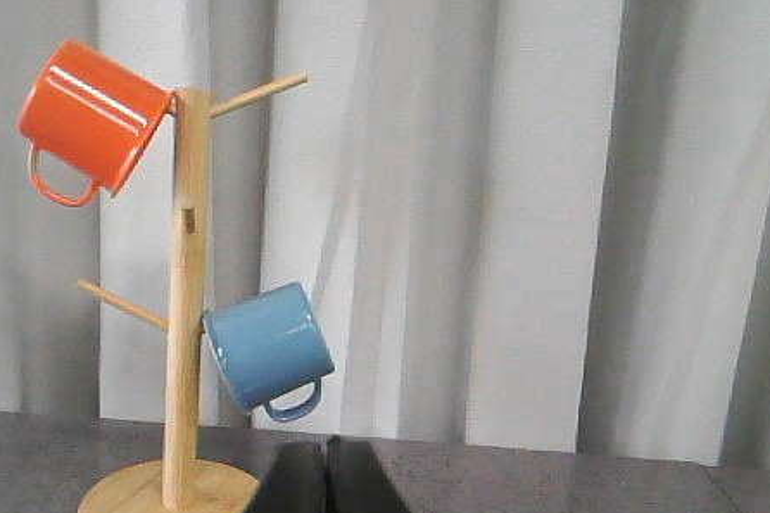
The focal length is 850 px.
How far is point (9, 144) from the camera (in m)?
0.678
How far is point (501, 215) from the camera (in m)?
0.675
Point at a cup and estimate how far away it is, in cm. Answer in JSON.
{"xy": [94, 111], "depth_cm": 48.9}
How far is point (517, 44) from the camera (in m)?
0.639
